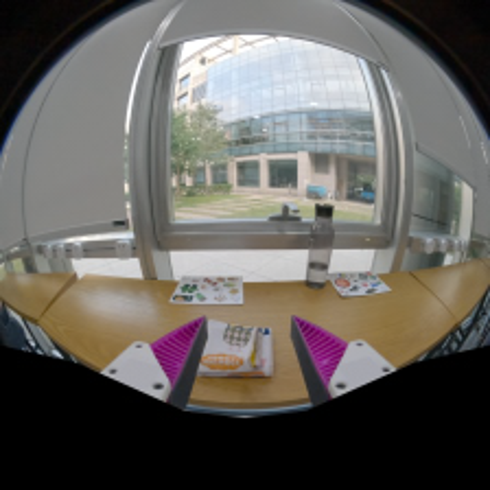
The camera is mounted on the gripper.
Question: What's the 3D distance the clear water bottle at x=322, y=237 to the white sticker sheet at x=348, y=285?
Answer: 20.0 centimeters

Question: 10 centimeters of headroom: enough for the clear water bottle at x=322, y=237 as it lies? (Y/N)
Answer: N

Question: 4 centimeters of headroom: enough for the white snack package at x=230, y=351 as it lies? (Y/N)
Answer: N

